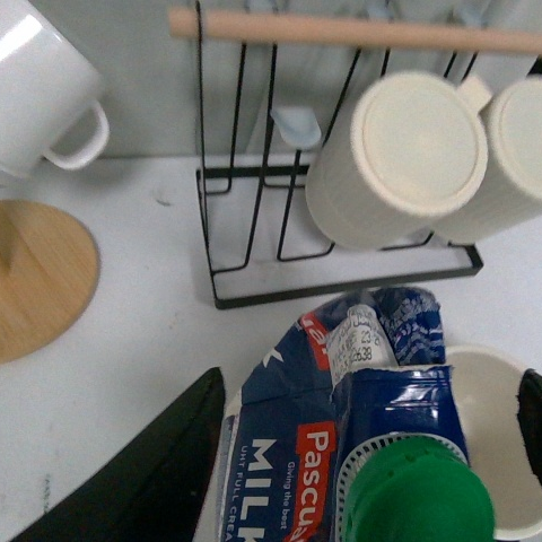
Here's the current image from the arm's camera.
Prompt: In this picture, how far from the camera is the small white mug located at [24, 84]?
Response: 19.9 centimeters

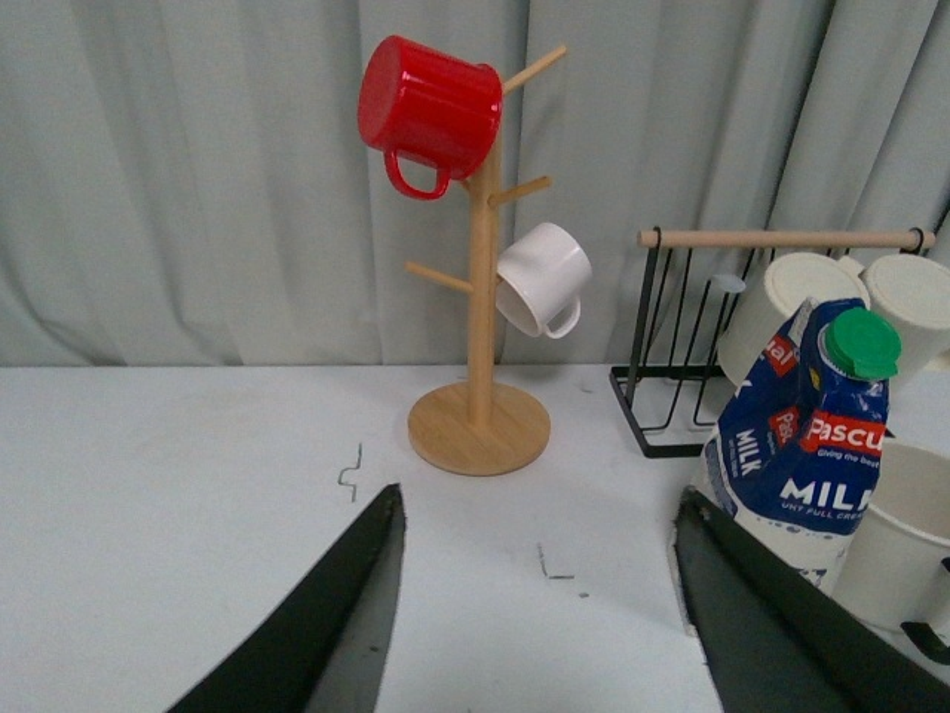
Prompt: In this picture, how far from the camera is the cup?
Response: 32.3 centimeters

